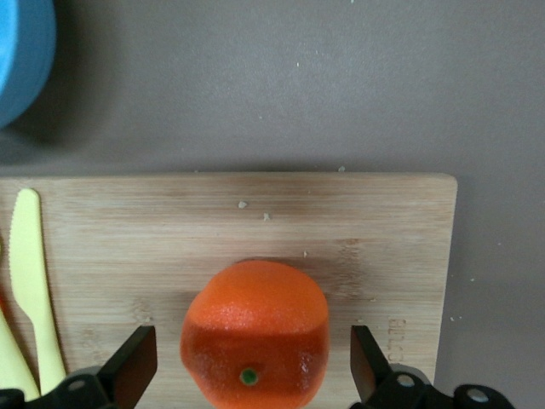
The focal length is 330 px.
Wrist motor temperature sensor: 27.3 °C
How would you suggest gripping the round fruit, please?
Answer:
Please close the fingers gently around its sides so that it isn't squashed and doesn't roll away.
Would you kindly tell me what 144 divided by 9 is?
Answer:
144 divided by 9 is 16.
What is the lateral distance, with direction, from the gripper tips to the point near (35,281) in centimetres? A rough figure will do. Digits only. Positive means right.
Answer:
-13
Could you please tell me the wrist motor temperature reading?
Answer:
It is 27.3 °C.
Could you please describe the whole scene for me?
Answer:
A wooden board lies on a grey surface, with an orange and a pale yellow-green knife on it. Part of a rounded blue object shows in the top left corner, and two dark gripper fingers reach in from the bottom. A few small pale crumbs are scattered around.
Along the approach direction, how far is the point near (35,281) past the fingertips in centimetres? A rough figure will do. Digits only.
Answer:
3
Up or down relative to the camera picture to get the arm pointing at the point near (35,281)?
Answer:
up
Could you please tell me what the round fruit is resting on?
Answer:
It is resting on the wooden board.
